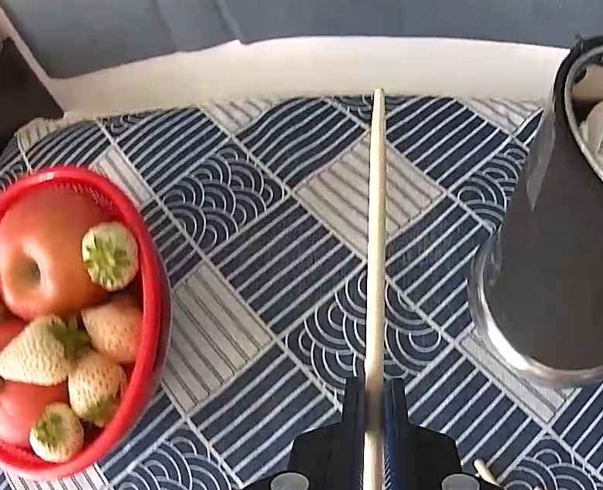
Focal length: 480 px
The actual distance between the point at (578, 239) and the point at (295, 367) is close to 0.178 m.
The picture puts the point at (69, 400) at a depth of 0.217 m.
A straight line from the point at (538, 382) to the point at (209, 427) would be 0.195 m long.
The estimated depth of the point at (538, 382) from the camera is 0.240 m.
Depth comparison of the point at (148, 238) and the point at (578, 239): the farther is the point at (148, 238).
